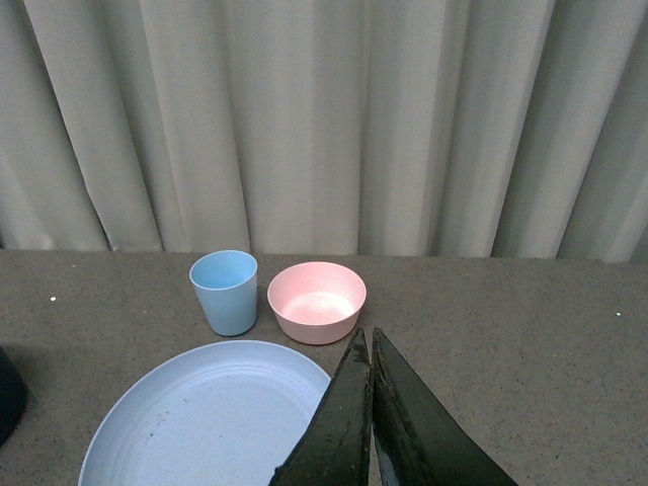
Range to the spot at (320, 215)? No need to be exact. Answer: 593 millimeters
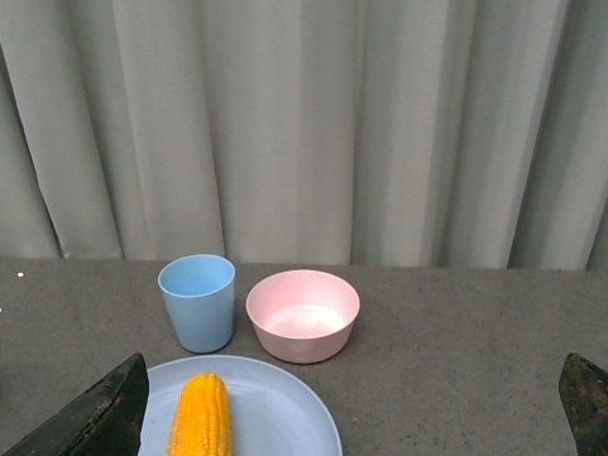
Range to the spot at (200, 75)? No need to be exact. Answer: 563 millimeters
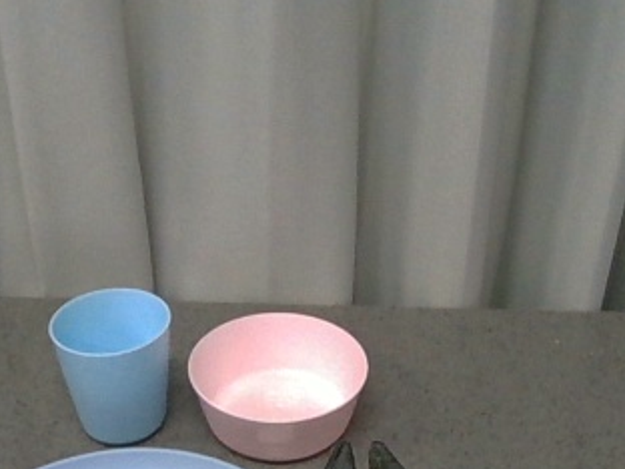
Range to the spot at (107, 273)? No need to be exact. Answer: 666 millimeters
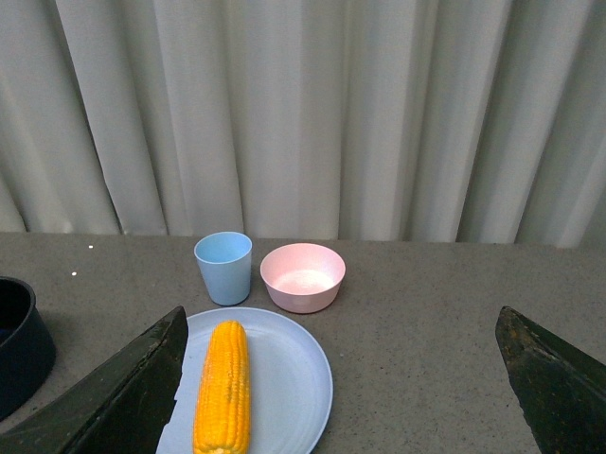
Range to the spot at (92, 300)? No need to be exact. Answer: 540 millimeters
